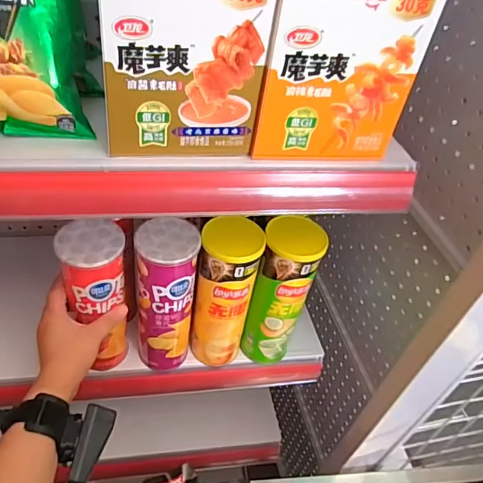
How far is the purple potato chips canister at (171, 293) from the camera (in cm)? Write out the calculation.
Edge pixels: (167, 217), (167, 370)
Physical size ≈ 18.6 cm
Apparent size = 370 - 217 = 153 px
Focal length ≈ 440 px
Depth = focal length × physical size / apparent size = 440 × 18.6 / 153 = 53.5 cm
